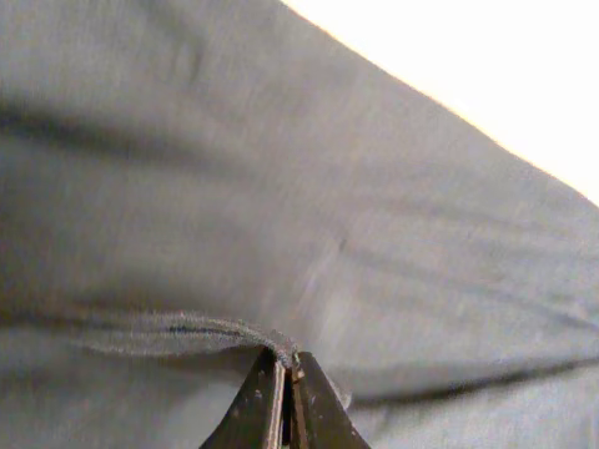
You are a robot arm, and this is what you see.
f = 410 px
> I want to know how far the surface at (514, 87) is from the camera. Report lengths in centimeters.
The surface at (514, 87) sits about 27.4 cm away.
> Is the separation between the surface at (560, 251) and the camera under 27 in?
yes
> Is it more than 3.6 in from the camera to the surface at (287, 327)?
yes
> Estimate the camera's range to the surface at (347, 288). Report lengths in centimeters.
Depth: 19.2 cm.
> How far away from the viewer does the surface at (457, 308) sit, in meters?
I'd say 0.230 m.
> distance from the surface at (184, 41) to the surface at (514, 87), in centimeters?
Around 22.7 cm, point to point.
